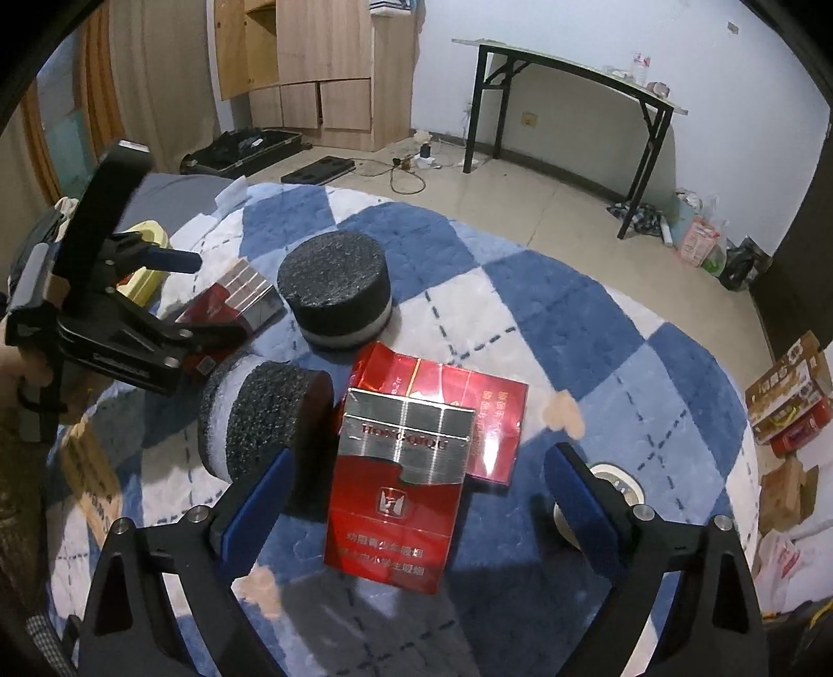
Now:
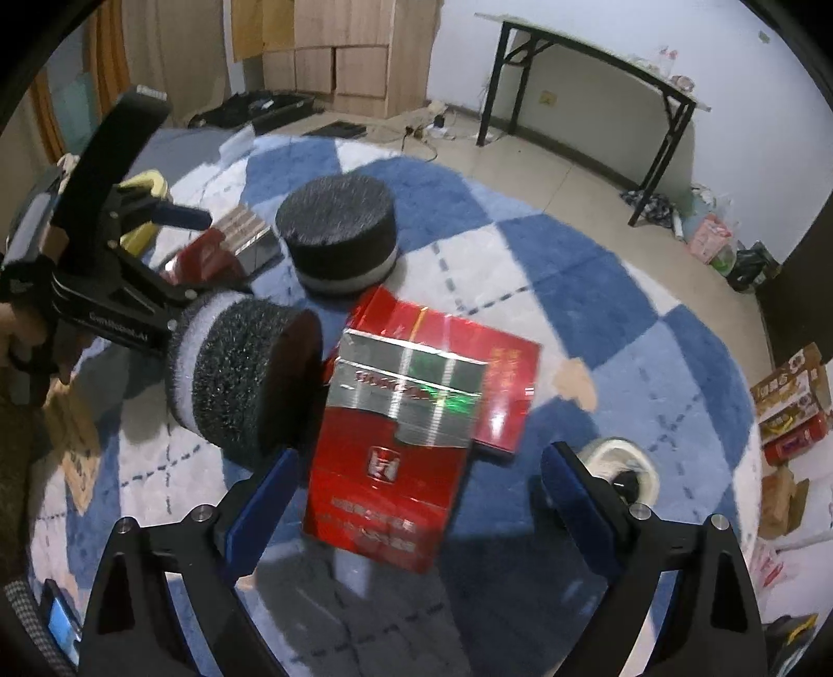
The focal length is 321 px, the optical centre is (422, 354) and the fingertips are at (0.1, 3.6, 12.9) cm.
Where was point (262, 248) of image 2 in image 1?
[266, 304]
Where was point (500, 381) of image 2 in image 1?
[490, 421]
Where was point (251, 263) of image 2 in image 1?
[256, 319]
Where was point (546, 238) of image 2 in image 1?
[530, 276]
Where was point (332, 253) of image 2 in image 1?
[333, 313]
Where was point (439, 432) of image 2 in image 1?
[437, 472]
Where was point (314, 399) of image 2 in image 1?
[327, 450]
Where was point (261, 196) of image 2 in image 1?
[259, 249]
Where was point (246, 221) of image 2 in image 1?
[248, 278]
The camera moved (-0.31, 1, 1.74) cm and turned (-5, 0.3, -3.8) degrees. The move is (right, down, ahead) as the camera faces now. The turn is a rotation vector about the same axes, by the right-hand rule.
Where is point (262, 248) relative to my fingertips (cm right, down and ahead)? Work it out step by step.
Match in image 1: (266, 304)
Lens distortion: too large to triangulate
Estimated depth ~ 18.9 cm
Right of the camera ~ -10.8 cm
Down from the camera ~ -7.2 cm
Offset = (right, down, depth) - fingertips = (-10.8, -7.2, 18.9) - (0.1, 3.6, 12.9) = (-10.9, -10.8, 6.0) cm
Is that point where the fingertips would close? no
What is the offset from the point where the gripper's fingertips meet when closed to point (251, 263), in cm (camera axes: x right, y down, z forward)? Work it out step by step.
Match in image 1: (256, 319)
Lens distortion: too large to triangulate
Estimated depth ~ 18.8 cm
Right of the camera ~ -11.5 cm
Down from the camera ~ -6.2 cm
Offset = (right, down, depth) - fingertips = (-11.5, -6.2, 18.8) - (0.1, 3.6, 12.9) = (-11.6, -9.8, 5.9) cm
Is that point where the fingertips would close? no
